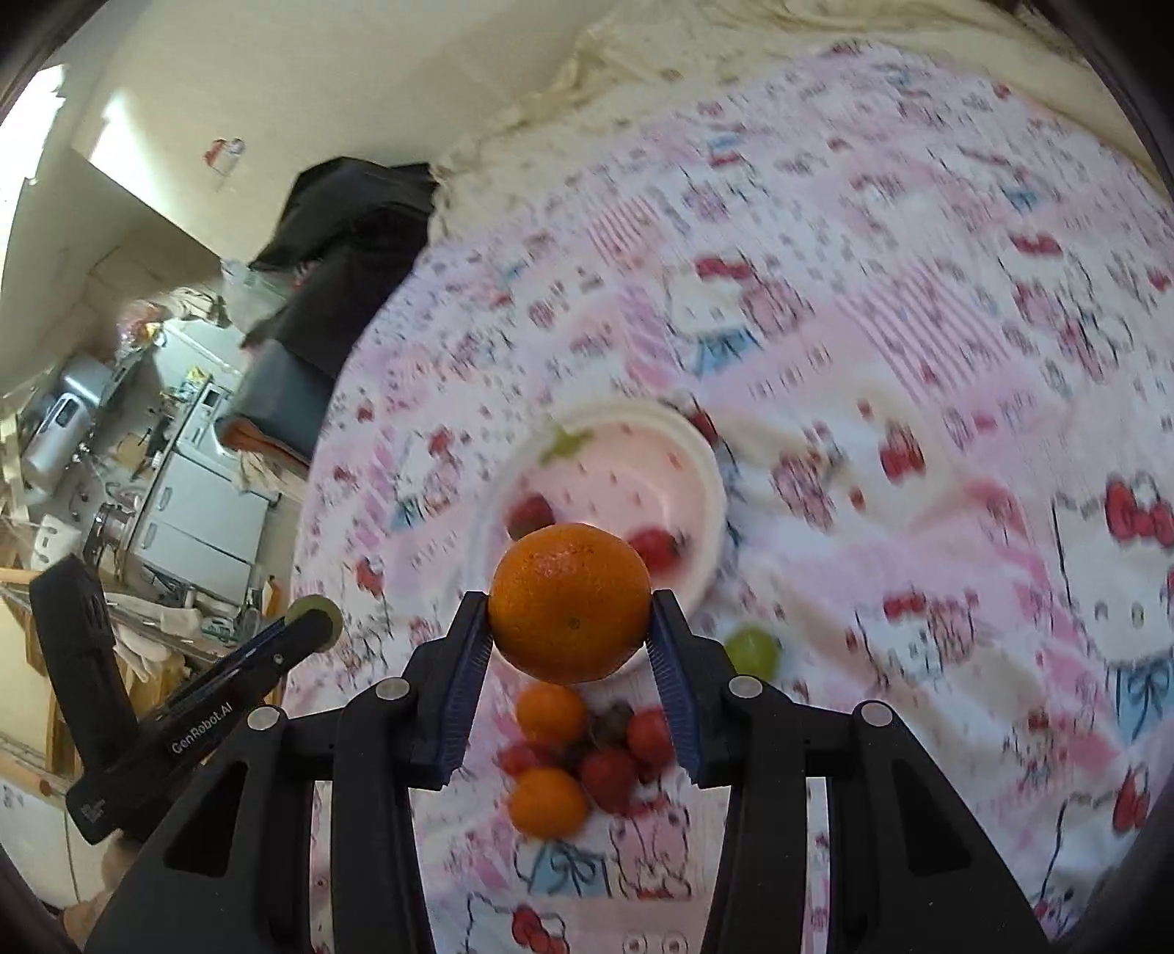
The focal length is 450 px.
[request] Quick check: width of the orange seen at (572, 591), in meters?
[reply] About 0.041 meters
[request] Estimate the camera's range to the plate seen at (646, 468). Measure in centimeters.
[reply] About 31.4 centimeters
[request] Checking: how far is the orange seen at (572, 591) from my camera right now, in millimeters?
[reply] About 104 millimeters
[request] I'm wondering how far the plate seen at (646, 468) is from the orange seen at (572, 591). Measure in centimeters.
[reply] About 22.0 centimeters
